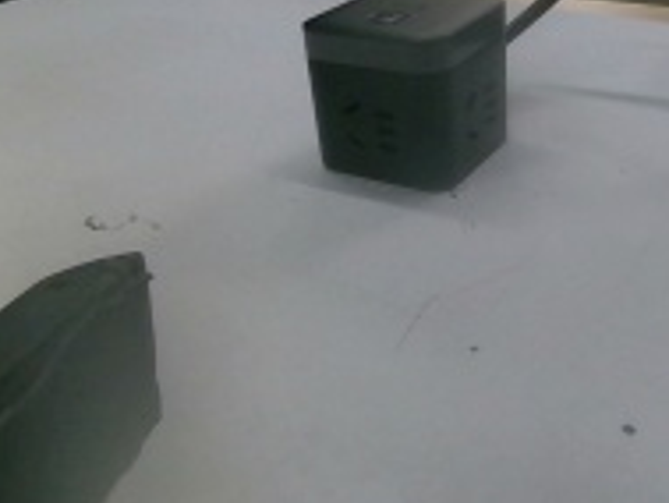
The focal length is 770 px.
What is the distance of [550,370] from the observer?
19.2 centimetres

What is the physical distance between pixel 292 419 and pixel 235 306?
0.053 m

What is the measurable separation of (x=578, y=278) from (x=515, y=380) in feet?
0.158

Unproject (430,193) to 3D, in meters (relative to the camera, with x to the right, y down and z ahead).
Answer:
(0.035, -0.021, 0.277)

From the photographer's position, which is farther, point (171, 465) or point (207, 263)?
point (207, 263)

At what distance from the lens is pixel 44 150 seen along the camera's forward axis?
354 millimetres

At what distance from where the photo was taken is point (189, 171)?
1.040ft

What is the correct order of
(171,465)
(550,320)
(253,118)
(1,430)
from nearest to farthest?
1. (1,430)
2. (171,465)
3. (550,320)
4. (253,118)

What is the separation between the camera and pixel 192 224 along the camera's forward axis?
280 mm

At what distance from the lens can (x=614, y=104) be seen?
12.73 inches

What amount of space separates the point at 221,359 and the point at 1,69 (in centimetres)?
32.4

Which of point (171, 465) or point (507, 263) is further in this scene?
point (507, 263)

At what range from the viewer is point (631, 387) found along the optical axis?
0.596ft

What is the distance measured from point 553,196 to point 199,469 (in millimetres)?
151

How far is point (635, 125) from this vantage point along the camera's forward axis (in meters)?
0.303

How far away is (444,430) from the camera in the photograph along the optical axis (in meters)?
0.181

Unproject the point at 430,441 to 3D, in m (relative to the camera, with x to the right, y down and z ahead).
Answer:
(0.023, 0.044, 0.179)

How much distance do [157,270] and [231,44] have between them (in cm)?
23.5

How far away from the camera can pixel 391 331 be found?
21.4 cm

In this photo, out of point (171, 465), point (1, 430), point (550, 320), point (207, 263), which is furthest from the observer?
point (207, 263)

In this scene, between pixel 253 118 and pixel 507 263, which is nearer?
pixel 507 263

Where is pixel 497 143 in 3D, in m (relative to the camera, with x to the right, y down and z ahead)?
(0.065, -0.043, 0.298)
